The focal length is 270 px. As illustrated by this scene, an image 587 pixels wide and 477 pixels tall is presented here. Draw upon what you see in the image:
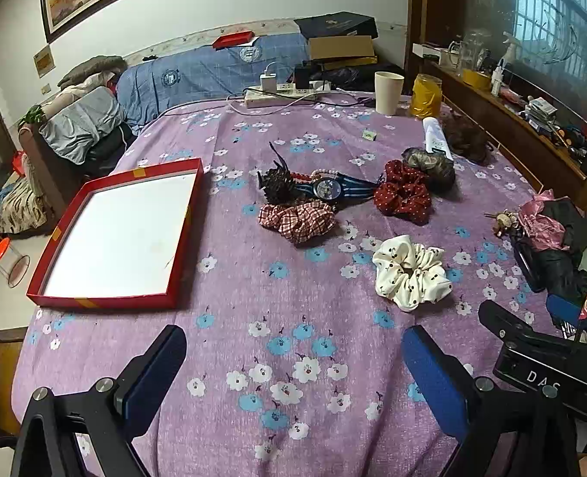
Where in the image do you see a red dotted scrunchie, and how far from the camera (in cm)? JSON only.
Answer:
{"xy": [403, 198], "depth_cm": 35.0}

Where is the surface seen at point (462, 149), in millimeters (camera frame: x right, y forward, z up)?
(344, 444, 187)

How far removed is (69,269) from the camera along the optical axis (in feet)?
0.96

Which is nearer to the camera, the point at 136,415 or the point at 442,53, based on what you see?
the point at 136,415

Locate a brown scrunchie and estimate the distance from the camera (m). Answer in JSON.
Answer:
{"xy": [431, 165], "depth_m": 0.331}

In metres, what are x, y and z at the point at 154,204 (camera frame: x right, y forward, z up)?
(-0.220, 0.378, 0.055)

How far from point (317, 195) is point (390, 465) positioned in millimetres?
320

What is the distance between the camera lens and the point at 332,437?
0.17m

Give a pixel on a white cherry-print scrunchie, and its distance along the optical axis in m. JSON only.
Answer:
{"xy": [411, 272], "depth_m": 0.263}

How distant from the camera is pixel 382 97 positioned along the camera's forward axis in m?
0.55

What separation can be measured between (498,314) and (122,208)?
0.50 meters

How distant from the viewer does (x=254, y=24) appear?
1392 mm

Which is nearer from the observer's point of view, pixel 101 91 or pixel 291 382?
pixel 291 382

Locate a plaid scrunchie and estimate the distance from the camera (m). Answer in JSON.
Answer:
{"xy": [297, 220], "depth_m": 0.304}

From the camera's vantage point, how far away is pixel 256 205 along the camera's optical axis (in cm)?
37.0

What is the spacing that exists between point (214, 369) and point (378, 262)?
0.660ft

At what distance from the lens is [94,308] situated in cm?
26.0

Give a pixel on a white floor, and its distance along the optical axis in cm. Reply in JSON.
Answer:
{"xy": [124, 235], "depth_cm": 33.6}

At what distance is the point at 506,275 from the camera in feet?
0.88

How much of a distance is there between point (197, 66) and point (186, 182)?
4.954 ft

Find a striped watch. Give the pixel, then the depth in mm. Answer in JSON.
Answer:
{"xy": [332, 188], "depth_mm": 357}

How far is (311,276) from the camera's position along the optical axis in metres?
0.29

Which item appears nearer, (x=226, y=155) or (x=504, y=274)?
(x=504, y=274)
